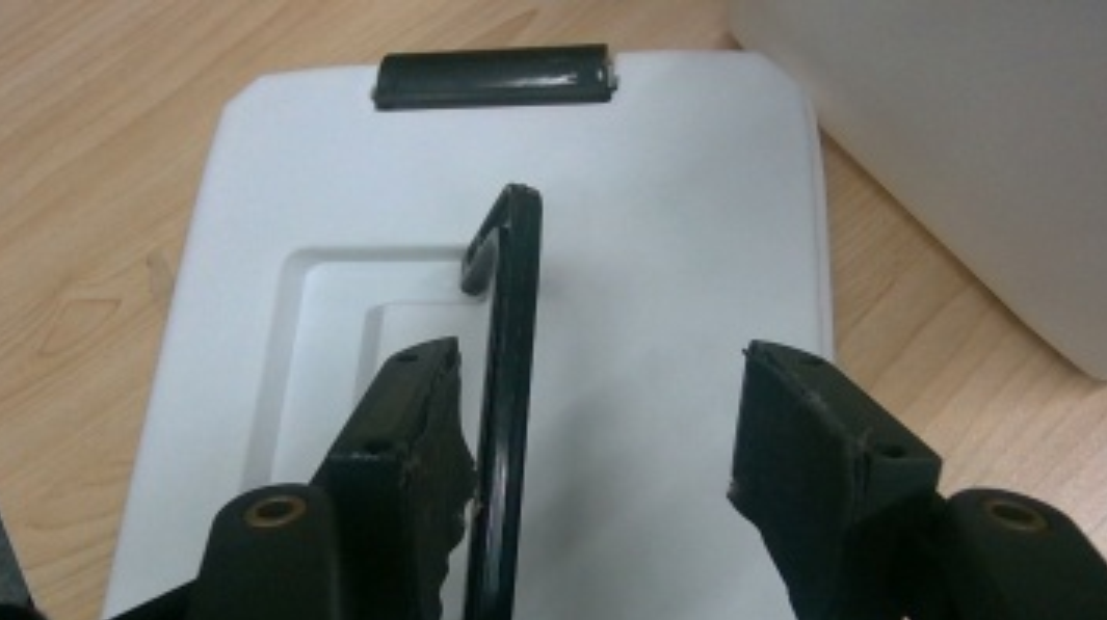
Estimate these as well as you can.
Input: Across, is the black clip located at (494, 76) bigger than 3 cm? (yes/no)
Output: no
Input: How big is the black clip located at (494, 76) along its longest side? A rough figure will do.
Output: That's around 7 cm.
